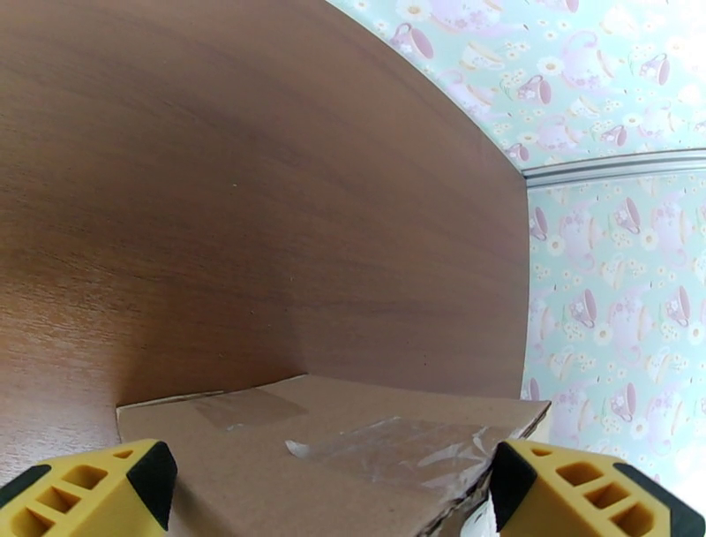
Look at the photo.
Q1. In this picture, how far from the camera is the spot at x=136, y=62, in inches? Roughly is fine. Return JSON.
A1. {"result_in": 7}

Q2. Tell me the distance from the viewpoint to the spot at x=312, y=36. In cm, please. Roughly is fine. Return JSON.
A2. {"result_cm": 26}

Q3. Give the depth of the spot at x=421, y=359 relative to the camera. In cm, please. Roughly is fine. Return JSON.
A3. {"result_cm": 34}

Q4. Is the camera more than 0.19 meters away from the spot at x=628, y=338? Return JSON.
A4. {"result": true}

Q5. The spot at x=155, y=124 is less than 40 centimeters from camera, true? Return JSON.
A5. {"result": true}

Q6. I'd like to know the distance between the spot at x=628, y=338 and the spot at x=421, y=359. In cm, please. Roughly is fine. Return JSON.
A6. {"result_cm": 44}

